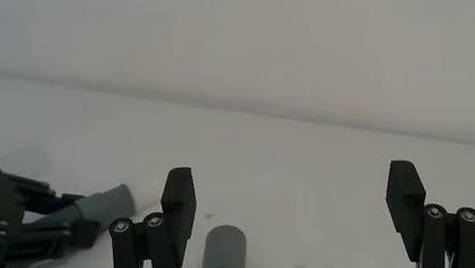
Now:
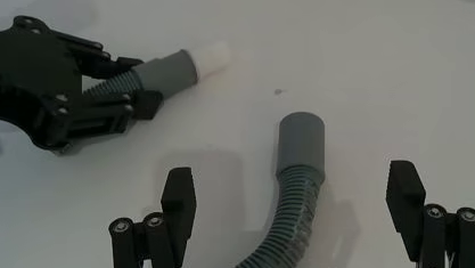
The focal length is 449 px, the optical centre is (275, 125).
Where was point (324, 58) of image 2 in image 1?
[250, 185]
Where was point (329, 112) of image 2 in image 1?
[255, 228]
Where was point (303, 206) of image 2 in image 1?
out of view
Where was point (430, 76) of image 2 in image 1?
[343, 192]
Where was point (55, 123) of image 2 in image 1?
out of view
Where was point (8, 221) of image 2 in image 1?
out of view
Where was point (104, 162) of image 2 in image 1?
out of view
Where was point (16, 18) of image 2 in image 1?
out of view
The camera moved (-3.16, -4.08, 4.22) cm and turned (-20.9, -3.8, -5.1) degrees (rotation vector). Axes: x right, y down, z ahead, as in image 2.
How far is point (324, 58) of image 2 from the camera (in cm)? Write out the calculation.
Match in image 1: (250, 185)
Lens distortion: small
Corrected for the turn = (250, 185) rotated by (20.9, 3.8, 5.1) degrees = (282, 18)
Shift in x = 282 − 324 = -42 px
Pixels from centre = 282 − 275 = 7 px
Depth = (focal length × move right − pixels from centre × move ahead) / shift = (449 × (-3.16) − 7 × 4.22) / (-42) = (-1418.84 − 29.54) / (-42) = -1448.38 / (-42) = 34.5 cm
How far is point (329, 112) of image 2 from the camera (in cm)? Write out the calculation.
Match in image 1: (255, 228)
Lens distortion: small
Corrected for the turn = (255, 228) rotated by (20.9, 3.8, 5.1) degrees = (284, 61)
Shift in y = 61 − 112 = -51 px
Pixels from centre = 61 − 125 = -64 px
Depth = (focal length × move down − pixels from centre × move ahead) / shift = (449 × (-4.08) − (-64) × 4.22) / (-51) = (-1831.92 − (-270.08)) / (-51) = -1561.84 / (-51) = 30.6 cm
